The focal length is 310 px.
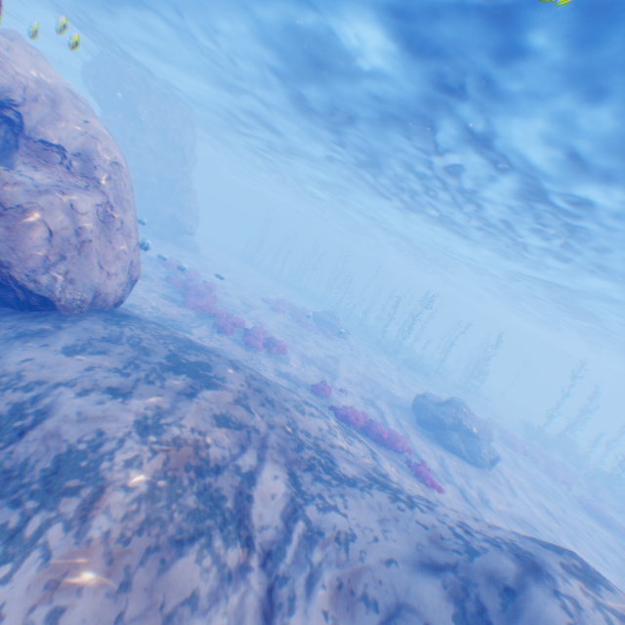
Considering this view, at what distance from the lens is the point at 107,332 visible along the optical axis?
7074mm

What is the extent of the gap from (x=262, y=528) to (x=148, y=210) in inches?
1302

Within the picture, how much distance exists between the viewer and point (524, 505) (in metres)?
14.1

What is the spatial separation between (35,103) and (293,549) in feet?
36.0

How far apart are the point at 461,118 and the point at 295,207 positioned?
55288 mm

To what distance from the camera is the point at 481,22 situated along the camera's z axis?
317 inches

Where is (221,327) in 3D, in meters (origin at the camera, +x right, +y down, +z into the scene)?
(-4.57, 0.76, 15.62)

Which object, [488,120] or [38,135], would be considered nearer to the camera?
[38,135]

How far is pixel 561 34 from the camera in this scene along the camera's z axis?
24.2 ft

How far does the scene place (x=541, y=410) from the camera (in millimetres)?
60188

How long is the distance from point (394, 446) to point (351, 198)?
88.4 feet

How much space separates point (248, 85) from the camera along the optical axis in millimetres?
18969

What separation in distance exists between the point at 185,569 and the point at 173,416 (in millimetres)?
2275

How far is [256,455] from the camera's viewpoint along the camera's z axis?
564 cm

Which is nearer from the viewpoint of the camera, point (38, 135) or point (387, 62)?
point (38, 135)

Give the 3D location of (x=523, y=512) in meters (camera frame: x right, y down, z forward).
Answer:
(8.90, 8.41, 13.16)

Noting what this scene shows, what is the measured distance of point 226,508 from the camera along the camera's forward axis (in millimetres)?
4434

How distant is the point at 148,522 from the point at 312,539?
2.28 meters

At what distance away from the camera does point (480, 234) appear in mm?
23438

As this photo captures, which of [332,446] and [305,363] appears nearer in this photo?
[332,446]

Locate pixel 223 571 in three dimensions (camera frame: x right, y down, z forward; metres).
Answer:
(-1.09, 3.16, 3.81)

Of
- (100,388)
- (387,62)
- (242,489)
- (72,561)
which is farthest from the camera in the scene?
(387,62)

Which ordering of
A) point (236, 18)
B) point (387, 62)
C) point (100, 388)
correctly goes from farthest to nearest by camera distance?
1. point (236, 18)
2. point (387, 62)
3. point (100, 388)
